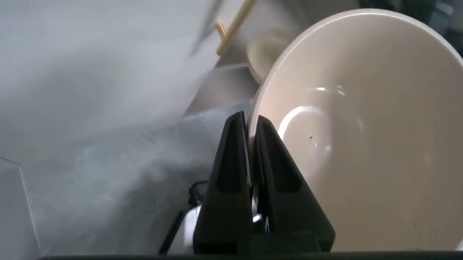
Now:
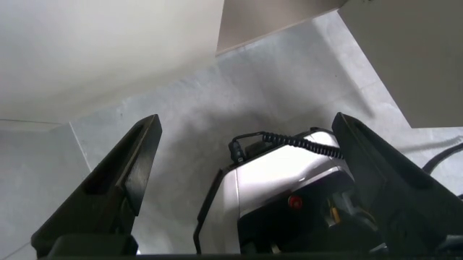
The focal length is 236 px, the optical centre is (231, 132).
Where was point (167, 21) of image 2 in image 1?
[165, 91]
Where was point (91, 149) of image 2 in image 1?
[38, 196]
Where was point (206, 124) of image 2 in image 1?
[162, 175]
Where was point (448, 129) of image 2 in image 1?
hidden
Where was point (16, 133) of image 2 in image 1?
out of view
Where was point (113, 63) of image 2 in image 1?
[112, 114]
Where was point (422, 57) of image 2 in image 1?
hidden
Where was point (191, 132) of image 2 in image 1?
[148, 182]
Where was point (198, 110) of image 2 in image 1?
[156, 163]
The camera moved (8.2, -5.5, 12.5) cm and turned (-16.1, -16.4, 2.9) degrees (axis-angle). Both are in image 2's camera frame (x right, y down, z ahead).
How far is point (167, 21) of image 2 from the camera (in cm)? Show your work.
Match in image 1: (165, 91)
Lens distortion: small
With the camera's turn undone = (165, 91) rotated by (16.1, 16.4, -2.9) degrees = (228, 22)
Disparity in x = 228 - 167 = 61 px
Pixels from centre = 228 - 231 = -3 px
Depth = (focal length × move right - pixels from centre × move ahead) / disparity = (236 × 8.2 - (-3) × 12.5) / 61 = (1935.2 - (-37.5)) / 61 = 1972.7 / 61 = 32.3 cm
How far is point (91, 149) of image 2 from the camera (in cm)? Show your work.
Match in image 1: (38, 196)
Lens distortion: small
With the camera's turn undone = (38, 196) rotated by (16.1, 16.4, -2.9) degrees = (137, 130)
Disparity in x = 137 - 91 = 46 px
Pixels from centre = 137 - 231 = -94 px
Depth = (focal length × move right - pixels from centre × move ahead) / disparity = (236 × 8.2 - (-94) × 12.5) / 46 = (1935.2 - (-1175)) / 46 = 3110.2 / 46 = 67.6 cm
